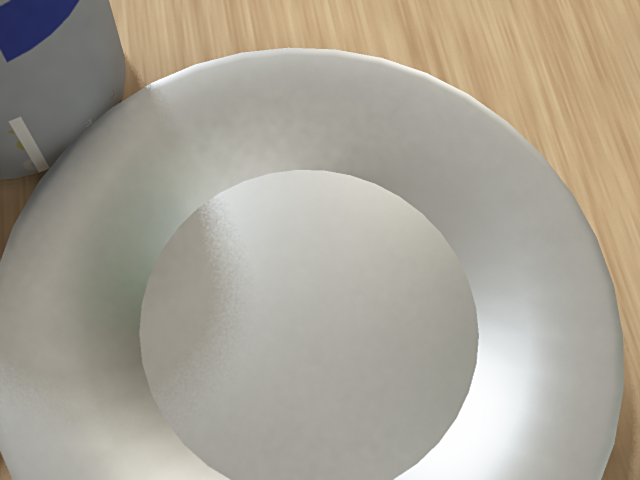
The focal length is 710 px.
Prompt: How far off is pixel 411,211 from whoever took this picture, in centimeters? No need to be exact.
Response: About 24 centimetres from the camera.

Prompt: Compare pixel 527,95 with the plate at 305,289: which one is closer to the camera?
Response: The plate at 305,289.

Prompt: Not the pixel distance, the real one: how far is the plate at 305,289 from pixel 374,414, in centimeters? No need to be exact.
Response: Best guess: 4 centimetres.

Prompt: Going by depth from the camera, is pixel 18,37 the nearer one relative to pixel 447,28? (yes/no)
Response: Yes

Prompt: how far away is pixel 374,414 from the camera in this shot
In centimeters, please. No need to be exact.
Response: Around 21 centimetres.

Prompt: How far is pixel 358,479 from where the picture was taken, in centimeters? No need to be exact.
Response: I'd estimate 21 centimetres.

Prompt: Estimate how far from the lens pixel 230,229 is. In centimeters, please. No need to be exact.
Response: Depth: 23 centimetres.

